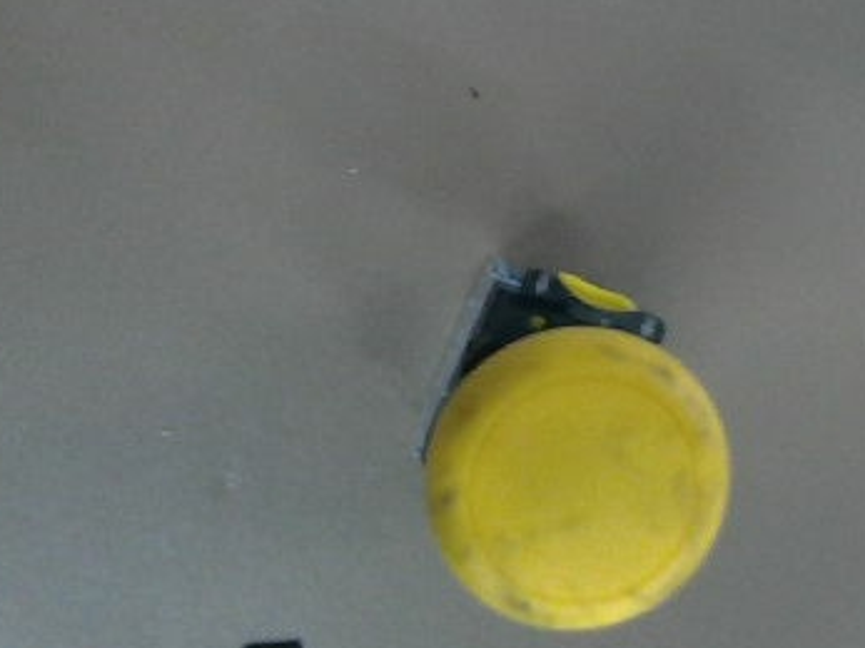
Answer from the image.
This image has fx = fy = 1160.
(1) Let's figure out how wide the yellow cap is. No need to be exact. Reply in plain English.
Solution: The true width of the yellow cap is 4 cm.
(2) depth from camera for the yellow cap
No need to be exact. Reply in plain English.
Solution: As far as I can tell, the yellow cap is 15 cm from the camera.
